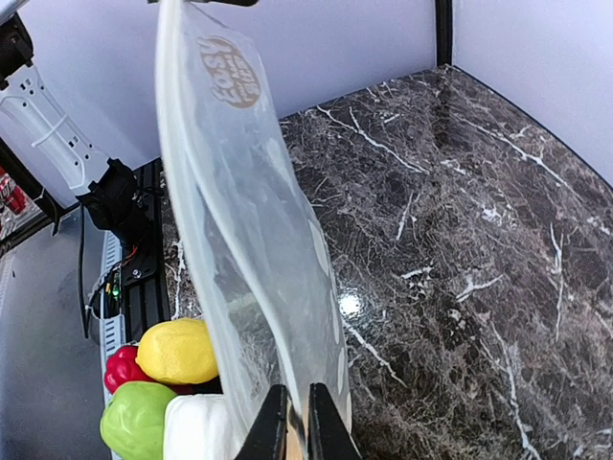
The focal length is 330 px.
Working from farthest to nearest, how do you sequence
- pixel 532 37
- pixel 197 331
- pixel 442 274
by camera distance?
pixel 532 37 > pixel 442 274 > pixel 197 331

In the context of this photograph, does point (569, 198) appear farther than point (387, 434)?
Yes

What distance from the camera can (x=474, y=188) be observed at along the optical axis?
1.413ft

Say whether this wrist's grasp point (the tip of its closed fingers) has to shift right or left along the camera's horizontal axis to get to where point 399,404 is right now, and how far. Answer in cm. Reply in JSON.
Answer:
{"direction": "right", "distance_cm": 10.4}

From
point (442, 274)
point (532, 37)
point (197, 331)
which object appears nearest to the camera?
point (197, 331)

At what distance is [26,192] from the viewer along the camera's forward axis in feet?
1.817

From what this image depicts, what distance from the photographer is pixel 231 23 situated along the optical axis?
50.8 centimetres

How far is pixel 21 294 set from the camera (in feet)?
1.709

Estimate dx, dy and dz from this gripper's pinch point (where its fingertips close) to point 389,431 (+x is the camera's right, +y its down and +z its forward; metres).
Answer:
(0.092, 0.149, 0.185)

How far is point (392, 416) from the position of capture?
0.288m

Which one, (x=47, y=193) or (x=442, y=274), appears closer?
(x=442, y=274)

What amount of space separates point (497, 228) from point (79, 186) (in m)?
0.569

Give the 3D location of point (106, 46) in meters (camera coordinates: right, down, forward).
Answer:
(-0.339, -0.327, 0.452)

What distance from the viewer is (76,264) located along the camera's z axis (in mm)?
528

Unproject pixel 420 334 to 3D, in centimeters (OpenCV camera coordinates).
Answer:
(13.6, 11.5, 33.2)

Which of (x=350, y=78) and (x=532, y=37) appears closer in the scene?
(x=532, y=37)

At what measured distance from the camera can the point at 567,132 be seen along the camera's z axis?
44.7 cm

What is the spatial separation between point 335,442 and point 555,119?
2.215 ft

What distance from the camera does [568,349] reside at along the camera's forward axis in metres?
0.267

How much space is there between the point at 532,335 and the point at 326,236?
29.3 cm

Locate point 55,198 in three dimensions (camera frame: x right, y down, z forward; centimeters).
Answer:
(-56.4, -7.4, 61.8)

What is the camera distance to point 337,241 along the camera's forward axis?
0.432 metres

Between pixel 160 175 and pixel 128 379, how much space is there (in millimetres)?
460

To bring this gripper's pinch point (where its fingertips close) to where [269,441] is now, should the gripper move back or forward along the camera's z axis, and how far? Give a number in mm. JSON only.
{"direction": "back", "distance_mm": 30}

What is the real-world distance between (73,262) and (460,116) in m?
0.786

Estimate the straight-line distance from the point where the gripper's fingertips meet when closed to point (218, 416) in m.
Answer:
0.115

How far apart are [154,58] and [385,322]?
573mm
